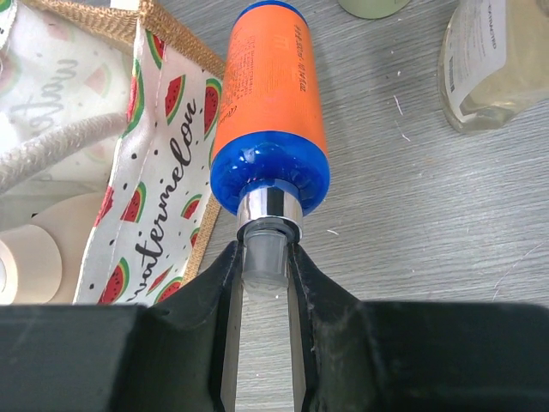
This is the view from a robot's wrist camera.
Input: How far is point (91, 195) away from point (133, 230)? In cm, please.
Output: About 4.8 centimetres apart.
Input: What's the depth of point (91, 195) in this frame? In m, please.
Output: It's 0.226 metres away.
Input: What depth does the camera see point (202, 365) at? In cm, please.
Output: It's 6.7 centimetres away.
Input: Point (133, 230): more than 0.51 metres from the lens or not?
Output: no
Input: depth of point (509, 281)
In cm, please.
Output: That's 24.8 centimetres.
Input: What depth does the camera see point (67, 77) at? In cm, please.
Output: About 26.1 centimetres.
